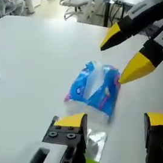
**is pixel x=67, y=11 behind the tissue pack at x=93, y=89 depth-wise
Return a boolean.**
true

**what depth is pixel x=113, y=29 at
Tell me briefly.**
17.7 cm from the camera.

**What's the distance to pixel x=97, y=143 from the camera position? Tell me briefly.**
Close to 23.2 cm.

